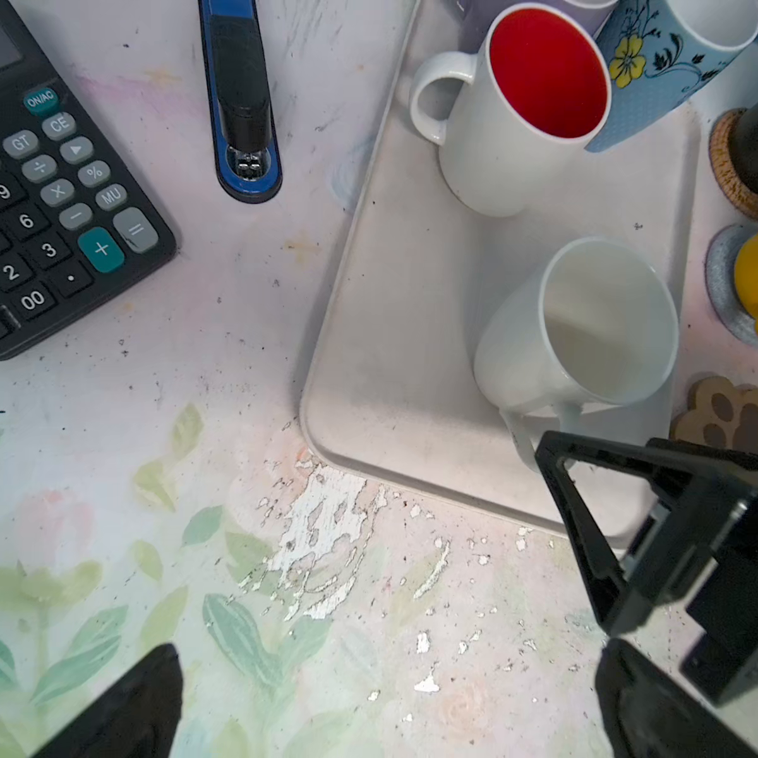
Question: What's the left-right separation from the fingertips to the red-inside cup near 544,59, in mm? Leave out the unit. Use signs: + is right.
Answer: 107

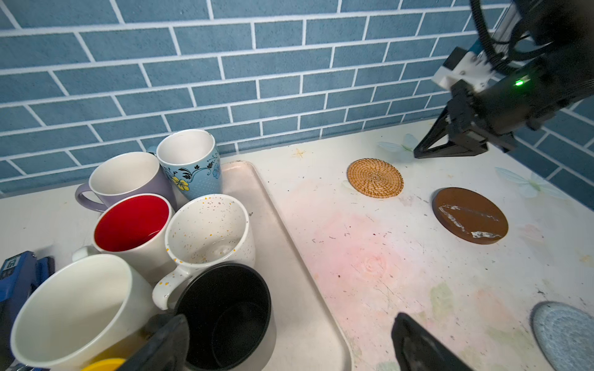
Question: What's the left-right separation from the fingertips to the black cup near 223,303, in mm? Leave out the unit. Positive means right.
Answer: -75

